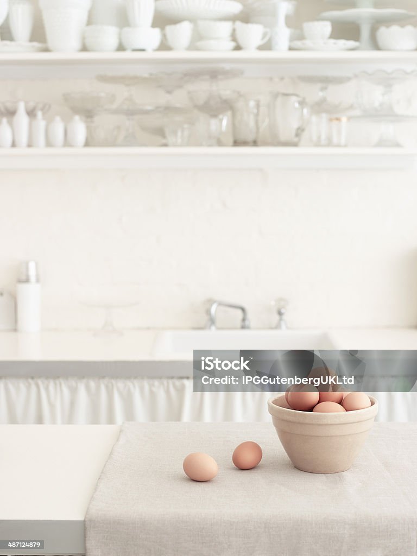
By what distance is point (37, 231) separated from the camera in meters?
3.05

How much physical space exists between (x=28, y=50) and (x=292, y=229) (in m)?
1.36

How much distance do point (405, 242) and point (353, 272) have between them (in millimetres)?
270

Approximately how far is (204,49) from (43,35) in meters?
0.77

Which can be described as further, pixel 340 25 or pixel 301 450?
pixel 340 25

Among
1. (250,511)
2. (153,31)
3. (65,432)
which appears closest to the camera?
(250,511)

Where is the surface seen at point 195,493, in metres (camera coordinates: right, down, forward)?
(-0.02, 0.37, 1.16)

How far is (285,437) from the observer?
1.24 meters

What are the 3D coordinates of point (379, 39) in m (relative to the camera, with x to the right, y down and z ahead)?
(0.70, -0.97, 2.76)

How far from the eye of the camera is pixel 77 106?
9.09 ft

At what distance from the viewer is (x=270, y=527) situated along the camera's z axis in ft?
3.52

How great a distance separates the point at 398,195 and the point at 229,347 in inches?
40.3

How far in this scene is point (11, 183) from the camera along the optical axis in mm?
3031

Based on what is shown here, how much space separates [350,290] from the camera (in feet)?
10.1

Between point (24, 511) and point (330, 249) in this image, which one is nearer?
point (24, 511)

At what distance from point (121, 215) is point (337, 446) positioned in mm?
2017

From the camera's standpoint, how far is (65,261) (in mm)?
3062

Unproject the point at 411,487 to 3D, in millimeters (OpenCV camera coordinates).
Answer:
(359, 371, 1191)

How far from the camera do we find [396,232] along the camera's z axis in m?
3.06

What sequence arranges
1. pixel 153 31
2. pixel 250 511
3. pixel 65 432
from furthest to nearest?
1. pixel 153 31
2. pixel 65 432
3. pixel 250 511

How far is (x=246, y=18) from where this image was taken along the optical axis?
9.57 feet

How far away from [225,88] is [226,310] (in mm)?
989

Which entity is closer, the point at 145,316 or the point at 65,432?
the point at 65,432
